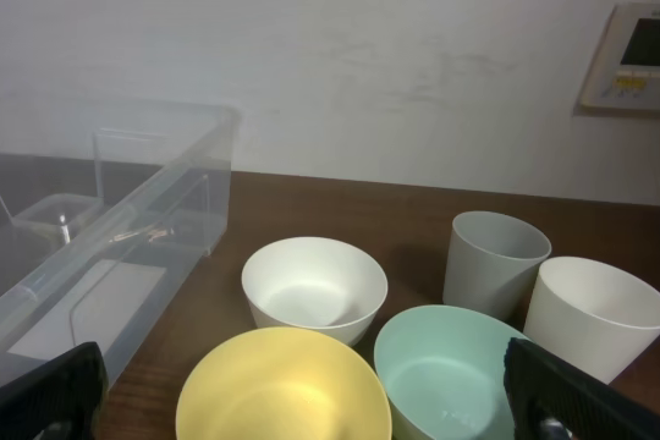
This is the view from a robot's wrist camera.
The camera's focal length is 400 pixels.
The white bowl at (314, 281) sits 29 centimetres from the gripper's fingertips.
Along where the gripper points, the separation between its tips and the yellow bowl at (281, 385) is 13 centimetres.
The side of the gripper that the yellow bowl at (281, 385) is on is the left.
